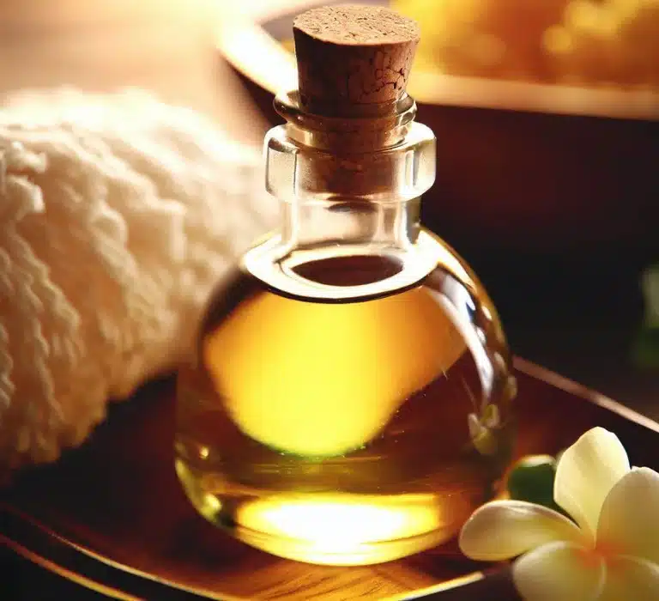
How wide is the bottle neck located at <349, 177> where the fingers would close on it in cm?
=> 3.4cm
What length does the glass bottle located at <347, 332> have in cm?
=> 11.6cm
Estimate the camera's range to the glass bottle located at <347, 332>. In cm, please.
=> 34.6cm
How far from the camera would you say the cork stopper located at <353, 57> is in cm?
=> 32.8cm
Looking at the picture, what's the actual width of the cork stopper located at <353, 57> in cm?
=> 2.5cm
